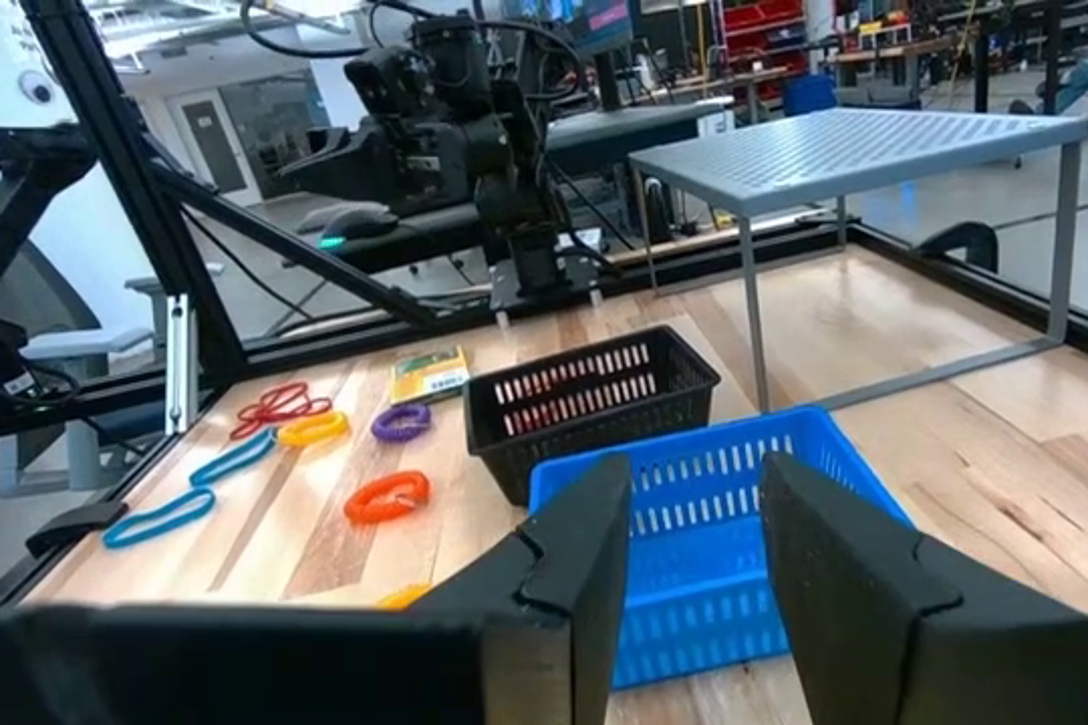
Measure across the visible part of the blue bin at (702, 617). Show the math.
Physical size ≈ 11.5 cm
Opposite edges: (701, 429), (751, 659)
Apparent size = √((751 − 701)² + (659 − 429)²) = 235 px
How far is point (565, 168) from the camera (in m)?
1.15
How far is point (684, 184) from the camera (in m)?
0.49
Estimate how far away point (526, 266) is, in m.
0.73
